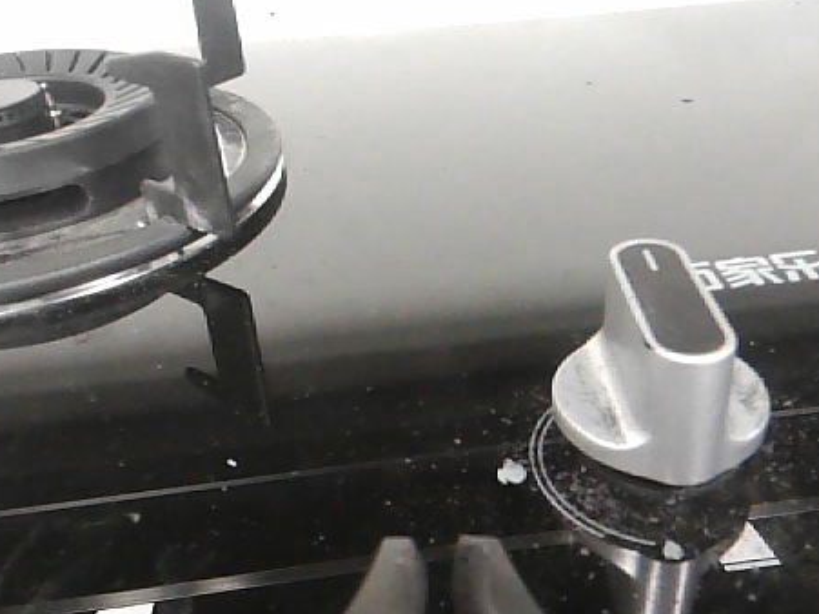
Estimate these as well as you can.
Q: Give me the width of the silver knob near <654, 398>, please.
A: 0.037 m
